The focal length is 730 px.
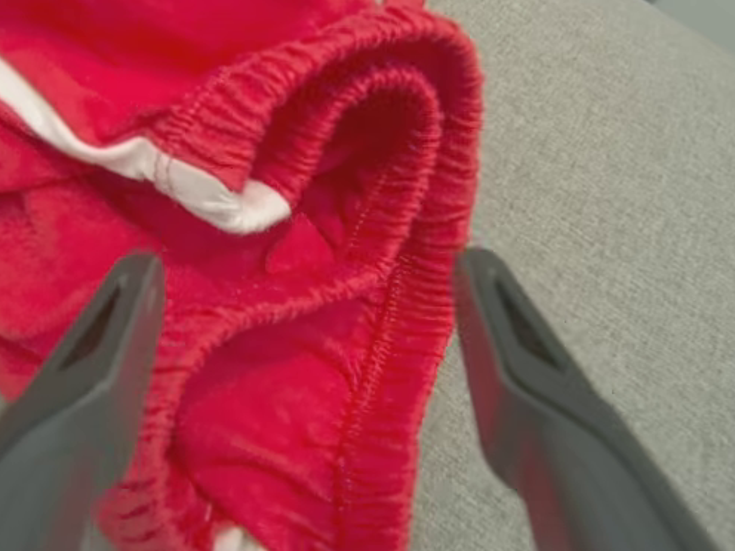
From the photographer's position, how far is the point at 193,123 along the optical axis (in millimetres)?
127

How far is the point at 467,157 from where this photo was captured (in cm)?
15.8

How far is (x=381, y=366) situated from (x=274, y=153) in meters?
0.057

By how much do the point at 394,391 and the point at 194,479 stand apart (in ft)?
0.155

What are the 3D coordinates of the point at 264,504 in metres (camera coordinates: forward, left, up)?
(0.147, 0.020, -0.045)

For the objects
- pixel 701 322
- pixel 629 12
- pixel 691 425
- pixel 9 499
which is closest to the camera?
pixel 9 499

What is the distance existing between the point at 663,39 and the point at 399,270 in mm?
232

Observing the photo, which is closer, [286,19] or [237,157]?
[237,157]

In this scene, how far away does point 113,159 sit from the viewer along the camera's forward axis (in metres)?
0.132

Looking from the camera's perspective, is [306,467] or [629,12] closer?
[306,467]

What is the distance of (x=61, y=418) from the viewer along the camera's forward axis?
75mm

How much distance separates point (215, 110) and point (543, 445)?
7.8 cm

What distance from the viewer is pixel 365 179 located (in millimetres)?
158

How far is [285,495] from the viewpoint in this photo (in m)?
0.150

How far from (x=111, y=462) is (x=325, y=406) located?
0.083 meters

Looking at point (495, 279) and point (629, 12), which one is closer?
point (495, 279)

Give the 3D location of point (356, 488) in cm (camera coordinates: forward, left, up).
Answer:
(15.4, 0.3, -4.3)

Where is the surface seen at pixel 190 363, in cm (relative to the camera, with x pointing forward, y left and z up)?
(12.1, 2.9, -1.5)

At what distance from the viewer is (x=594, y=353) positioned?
21.3cm

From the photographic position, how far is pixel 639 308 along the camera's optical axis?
227 mm

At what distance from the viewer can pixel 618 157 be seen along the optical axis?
261mm

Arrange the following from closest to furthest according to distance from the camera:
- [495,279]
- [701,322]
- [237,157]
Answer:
1. [495,279]
2. [237,157]
3. [701,322]

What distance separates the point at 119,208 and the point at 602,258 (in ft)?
0.485
